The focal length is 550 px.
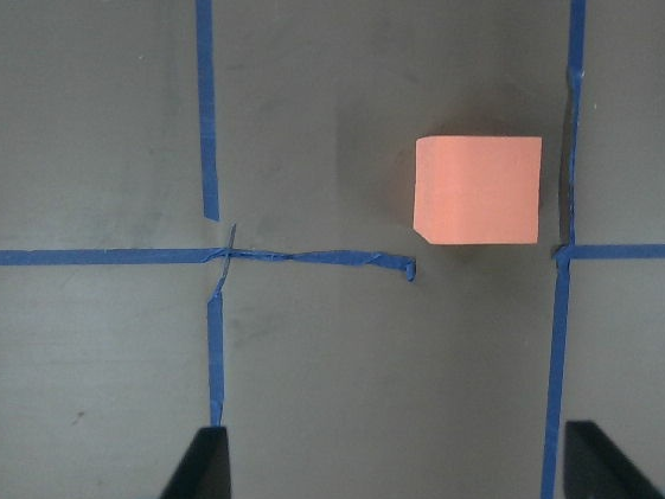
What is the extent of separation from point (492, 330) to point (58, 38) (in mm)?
338

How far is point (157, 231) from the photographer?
0.363 meters

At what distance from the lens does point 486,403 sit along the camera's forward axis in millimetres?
390

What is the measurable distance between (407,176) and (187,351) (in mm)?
189

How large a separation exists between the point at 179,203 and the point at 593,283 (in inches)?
11.24

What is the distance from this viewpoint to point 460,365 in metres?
0.384

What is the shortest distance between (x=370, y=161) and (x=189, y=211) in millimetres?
122

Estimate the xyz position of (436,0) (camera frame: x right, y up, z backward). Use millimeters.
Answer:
(65, 156, -340)

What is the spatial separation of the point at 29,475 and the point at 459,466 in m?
0.303

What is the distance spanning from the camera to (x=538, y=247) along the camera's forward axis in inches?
14.60

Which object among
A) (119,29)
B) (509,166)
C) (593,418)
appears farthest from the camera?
(593,418)

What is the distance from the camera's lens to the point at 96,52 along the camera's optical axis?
1.123 feet

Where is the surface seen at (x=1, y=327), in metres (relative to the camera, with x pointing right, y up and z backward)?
(-0.219, -0.052, -0.372)

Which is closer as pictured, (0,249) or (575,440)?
(575,440)

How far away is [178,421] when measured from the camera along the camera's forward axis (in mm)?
387

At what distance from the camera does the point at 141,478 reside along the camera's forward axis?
39.3cm

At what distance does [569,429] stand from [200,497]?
0.092 metres

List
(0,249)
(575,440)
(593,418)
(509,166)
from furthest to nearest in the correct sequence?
(593,418)
(0,249)
(509,166)
(575,440)

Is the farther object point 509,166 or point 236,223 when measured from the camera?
point 236,223

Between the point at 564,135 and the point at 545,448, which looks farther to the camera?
the point at 545,448

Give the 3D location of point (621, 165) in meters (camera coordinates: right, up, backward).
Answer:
(0.194, 0.056, -0.361)

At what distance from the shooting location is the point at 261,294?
372 mm

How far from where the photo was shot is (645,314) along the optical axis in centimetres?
38.1
